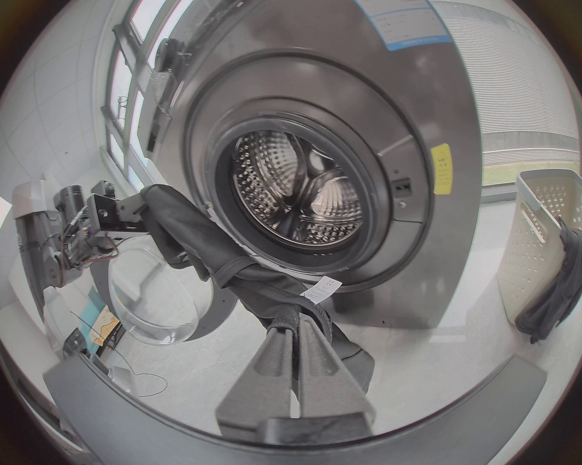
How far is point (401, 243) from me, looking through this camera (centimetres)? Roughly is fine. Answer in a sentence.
That's 20 cm.
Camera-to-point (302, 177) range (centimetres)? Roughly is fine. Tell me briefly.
Around 52 cm.
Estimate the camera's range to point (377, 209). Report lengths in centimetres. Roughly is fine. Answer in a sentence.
The depth is 19 cm.
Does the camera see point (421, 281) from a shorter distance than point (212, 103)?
No.
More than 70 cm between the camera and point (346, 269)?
No.
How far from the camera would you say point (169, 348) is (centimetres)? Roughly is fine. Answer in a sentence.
The depth is 76 cm.
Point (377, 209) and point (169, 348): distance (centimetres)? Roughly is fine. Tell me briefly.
140 cm or so.
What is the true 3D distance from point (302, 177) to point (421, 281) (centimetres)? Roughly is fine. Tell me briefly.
About 45 cm.
